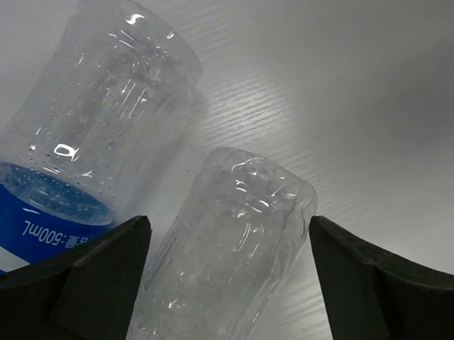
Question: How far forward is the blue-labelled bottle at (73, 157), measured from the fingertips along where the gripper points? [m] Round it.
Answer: 0.04

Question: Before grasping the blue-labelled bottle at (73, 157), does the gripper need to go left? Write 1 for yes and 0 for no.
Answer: 1

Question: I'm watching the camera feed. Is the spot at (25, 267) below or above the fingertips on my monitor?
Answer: below

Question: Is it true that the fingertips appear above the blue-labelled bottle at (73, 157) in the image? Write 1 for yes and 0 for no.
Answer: 0

